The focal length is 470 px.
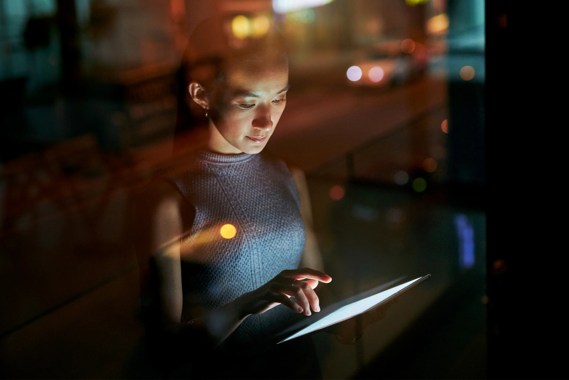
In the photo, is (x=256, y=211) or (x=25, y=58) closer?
(x=256, y=211)

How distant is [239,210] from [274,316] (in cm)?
33

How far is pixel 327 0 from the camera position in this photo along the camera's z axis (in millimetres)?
20844

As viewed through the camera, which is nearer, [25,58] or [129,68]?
[25,58]

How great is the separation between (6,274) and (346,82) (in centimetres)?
1110

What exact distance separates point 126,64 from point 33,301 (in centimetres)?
668

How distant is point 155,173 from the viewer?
1185 millimetres

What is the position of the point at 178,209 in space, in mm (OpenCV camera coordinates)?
(-235, 44, 1051)

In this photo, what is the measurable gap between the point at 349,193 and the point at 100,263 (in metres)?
2.50

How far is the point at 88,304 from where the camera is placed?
2.14 meters

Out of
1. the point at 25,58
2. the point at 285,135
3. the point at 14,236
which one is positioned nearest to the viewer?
the point at 14,236

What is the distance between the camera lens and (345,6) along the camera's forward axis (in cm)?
2291

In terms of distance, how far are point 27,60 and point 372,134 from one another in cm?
427

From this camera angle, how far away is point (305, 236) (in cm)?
132

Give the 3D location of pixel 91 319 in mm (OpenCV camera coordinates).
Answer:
(-801, 537, 1967)

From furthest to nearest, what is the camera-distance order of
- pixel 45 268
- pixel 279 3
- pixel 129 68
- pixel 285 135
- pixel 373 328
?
pixel 279 3
pixel 129 68
pixel 285 135
pixel 45 268
pixel 373 328

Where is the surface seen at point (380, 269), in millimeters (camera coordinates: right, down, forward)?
(634, 524, 3133)

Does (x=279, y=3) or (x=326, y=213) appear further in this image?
(x=279, y=3)

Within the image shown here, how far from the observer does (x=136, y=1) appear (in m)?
8.24

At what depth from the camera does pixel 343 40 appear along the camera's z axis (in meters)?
22.6

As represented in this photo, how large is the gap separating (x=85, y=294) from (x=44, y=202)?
3198 mm

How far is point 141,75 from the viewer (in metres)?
8.15

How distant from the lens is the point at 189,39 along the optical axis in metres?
1.12
